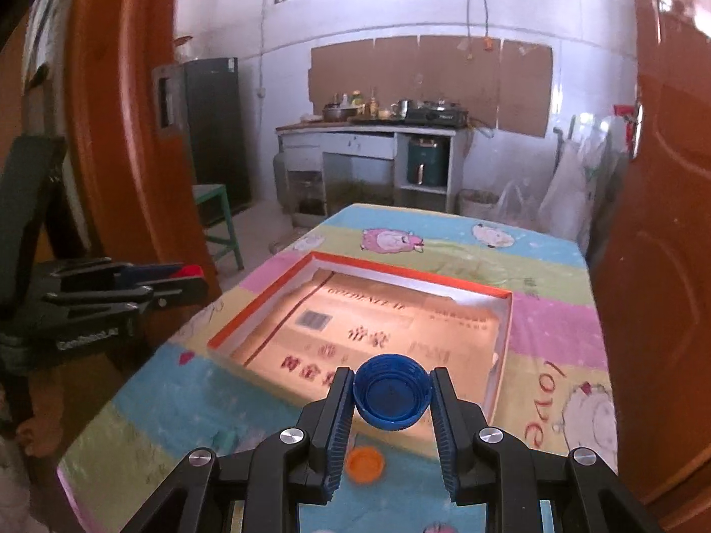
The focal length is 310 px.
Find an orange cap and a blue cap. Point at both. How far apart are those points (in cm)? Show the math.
Orange cap: at (365, 462), depth: about 22.6 cm
Blue cap: at (392, 395), depth: about 11.8 cm
Offset in the image plane: about 9.8 cm
Depth offset = 22.6 - 11.8 = 10.8 cm
Distance = sqrt(offset in the image plane^2 + depth offset^2) = sqrt(9.8^2 + 10.8^2) = 14.6 cm
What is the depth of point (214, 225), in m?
2.297
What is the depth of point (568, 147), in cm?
128.8
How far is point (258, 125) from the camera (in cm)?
237.7
